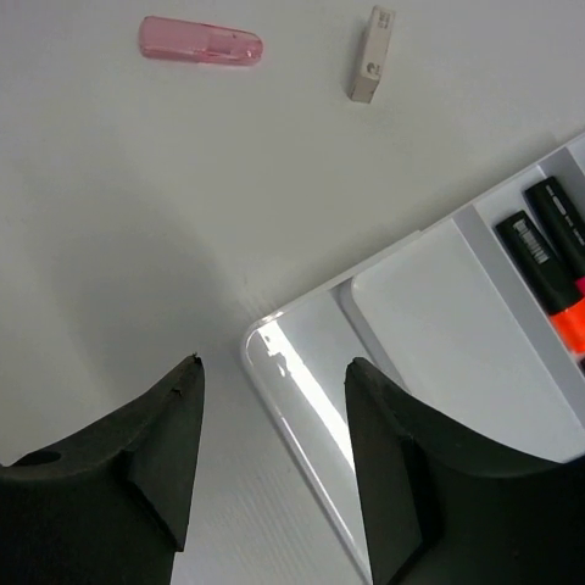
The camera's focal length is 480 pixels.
Q: Which way must the pink stub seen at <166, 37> move to reach the white divided tray seen at <439, 307>, left or right?
A: Right.
Q: Is the pink stub too wide to go between the gripper's fingers at their full opening of 14 millimeters? (Y/N)
A: Y.
Q: In this photo, would you say the pink stub is down or up from the white divided tray seen at <439, 307>?
A: Up.
